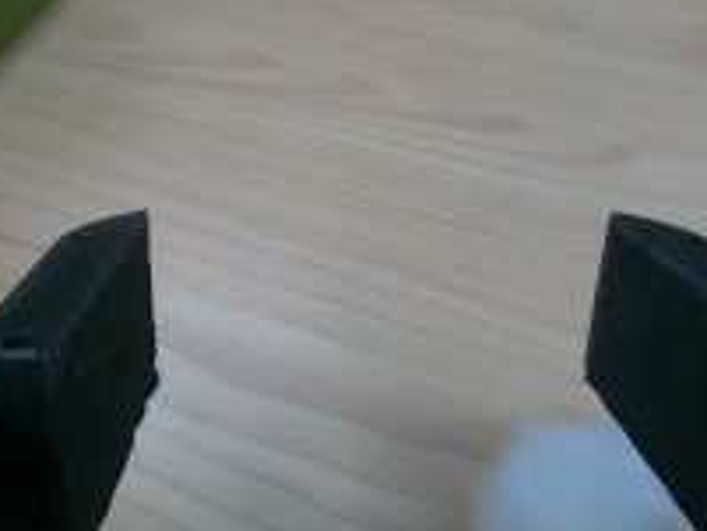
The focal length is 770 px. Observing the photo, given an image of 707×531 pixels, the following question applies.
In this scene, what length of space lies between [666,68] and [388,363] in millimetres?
150

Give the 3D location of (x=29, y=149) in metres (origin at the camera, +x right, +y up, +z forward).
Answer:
(-0.097, 0.035, 0.222)

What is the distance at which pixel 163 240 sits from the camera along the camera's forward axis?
0.673 feet

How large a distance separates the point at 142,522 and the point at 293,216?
9.0 centimetres

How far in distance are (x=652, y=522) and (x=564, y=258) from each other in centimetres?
7.0

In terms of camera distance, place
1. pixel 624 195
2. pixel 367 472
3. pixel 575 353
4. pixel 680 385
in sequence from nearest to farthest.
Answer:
pixel 680 385
pixel 367 472
pixel 575 353
pixel 624 195

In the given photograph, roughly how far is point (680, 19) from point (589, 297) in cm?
13.4

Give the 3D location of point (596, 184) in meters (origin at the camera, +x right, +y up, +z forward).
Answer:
(0.070, 0.024, 0.226)

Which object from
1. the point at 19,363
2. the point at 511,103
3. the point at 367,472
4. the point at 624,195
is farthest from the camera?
the point at 511,103

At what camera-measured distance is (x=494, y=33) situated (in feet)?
0.878

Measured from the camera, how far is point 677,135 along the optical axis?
241 mm

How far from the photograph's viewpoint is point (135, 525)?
0.160m

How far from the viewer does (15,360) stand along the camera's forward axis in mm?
67

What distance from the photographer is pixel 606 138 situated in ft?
0.781

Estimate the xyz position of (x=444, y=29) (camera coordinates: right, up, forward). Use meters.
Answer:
(0.032, 0.083, 0.267)

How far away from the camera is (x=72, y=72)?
0.244 m

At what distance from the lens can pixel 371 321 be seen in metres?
0.194

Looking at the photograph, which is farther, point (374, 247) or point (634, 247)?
point (374, 247)

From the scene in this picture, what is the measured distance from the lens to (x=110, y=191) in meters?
0.215

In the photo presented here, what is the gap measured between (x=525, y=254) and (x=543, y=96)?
0.066 metres

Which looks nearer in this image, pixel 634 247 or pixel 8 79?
pixel 634 247

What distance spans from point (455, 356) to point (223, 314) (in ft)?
0.192

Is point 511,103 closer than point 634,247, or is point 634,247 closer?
point 634,247
